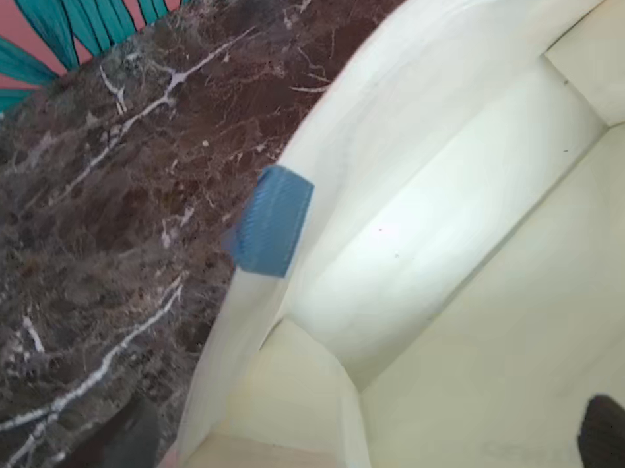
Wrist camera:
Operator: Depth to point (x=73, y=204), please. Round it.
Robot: I'd say 0.51 m.
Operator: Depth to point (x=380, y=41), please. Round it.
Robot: I'd say 0.15 m.
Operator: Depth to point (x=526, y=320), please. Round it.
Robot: I'd say 0.28 m.
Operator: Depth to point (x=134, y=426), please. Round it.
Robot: I'd say 0.10 m.
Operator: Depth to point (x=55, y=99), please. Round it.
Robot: I'd say 0.54 m.
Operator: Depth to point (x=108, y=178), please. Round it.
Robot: I'd say 0.50 m.
